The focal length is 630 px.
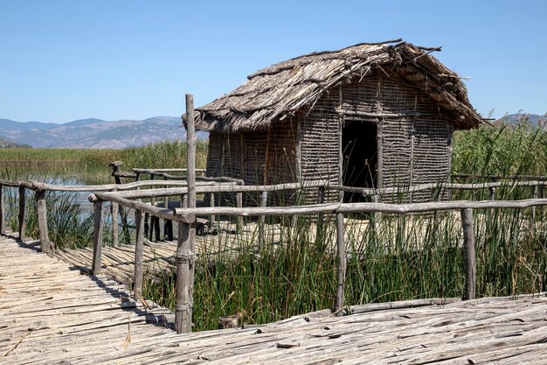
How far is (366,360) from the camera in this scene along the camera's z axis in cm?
407

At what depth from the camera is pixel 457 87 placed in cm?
1156

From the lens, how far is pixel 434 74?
1132 cm

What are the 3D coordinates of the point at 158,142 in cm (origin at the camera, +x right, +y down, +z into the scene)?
(-420, -147, 2309)

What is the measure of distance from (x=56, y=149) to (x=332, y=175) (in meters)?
31.7

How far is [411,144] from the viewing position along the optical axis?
11789 mm

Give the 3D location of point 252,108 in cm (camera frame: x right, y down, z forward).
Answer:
(-35, -123, 1043)

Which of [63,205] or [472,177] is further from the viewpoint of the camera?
[63,205]

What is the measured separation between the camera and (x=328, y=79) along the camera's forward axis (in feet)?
33.0

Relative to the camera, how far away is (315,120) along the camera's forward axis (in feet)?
34.4

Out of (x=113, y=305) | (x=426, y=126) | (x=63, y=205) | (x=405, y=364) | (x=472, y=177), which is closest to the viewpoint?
(x=405, y=364)

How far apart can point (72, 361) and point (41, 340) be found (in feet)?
2.14

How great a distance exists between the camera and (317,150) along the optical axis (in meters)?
10.6

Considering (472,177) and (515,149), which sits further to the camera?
(515,149)

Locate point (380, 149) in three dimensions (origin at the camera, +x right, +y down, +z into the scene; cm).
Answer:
(192, -60, 1136)

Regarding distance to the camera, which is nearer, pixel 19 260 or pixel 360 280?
pixel 360 280

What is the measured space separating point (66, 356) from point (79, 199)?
15.3 metres

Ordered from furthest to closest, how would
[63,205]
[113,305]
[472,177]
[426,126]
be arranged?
1. [426,126]
2. [63,205]
3. [472,177]
4. [113,305]

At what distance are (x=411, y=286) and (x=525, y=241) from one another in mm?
1417

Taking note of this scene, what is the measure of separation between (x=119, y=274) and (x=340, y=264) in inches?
100

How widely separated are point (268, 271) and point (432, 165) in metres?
7.35

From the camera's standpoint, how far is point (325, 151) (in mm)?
10656

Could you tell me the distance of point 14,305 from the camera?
5402 millimetres
